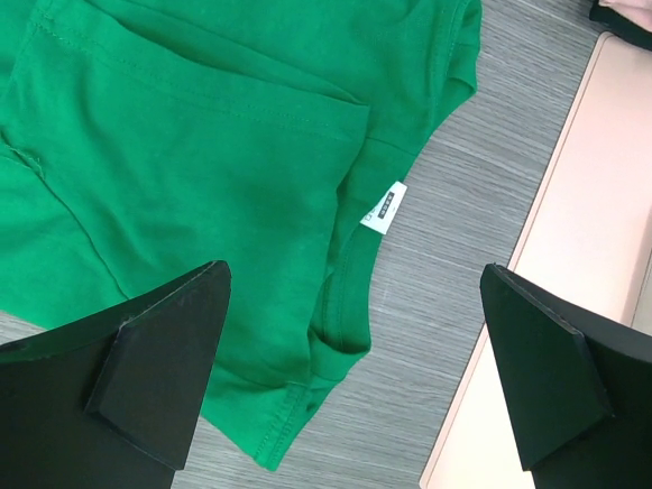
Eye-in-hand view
> If the camera pans left, will the green cloth at pixel [220, 104] drift toward the middle of the frame?
(A) yes (B) no
(A)
> If this image were split down the middle into two tiles, which tile would lack the part of the green cloth at pixel [220, 104], right or left?
(A) left (B) right
(B)
